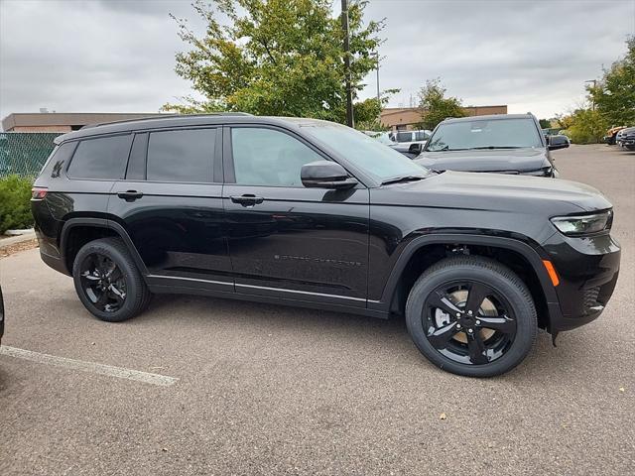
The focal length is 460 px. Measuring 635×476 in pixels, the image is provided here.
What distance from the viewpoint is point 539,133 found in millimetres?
6809

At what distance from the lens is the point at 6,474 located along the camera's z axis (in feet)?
7.50

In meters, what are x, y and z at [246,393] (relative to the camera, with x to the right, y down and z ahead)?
(-0.45, 0.99, 2.94)

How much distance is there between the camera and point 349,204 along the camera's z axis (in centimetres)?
315

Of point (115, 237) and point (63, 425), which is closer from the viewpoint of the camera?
point (63, 425)

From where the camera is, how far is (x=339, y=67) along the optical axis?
41.3ft

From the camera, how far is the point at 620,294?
4395 mm

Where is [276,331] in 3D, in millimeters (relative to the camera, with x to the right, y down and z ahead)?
(-345, 785, 3854)

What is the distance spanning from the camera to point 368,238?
312 cm

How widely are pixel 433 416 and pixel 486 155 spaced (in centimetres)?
439

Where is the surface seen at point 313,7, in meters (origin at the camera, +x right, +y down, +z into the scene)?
(-0.12, -6.23, 12.43)

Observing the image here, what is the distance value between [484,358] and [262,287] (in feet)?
5.49

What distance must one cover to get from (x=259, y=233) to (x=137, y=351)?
1.34 m

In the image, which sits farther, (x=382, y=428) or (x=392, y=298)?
(x=392, y=298)

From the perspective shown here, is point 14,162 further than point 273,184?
Yes

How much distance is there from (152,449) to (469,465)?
64.0 inches

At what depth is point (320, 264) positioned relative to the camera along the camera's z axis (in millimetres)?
3295

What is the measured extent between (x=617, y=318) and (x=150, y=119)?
14.2 ft

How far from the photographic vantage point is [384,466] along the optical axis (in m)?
2.26

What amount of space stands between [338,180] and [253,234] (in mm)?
812

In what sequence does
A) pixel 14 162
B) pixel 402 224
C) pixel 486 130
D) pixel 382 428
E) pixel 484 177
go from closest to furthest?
pixel 382 428, pixel 402 224, pixel 484 177, pixel 486 130, pixel 14 162

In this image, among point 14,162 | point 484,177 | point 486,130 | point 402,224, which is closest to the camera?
point 402,224

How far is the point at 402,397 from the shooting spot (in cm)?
284
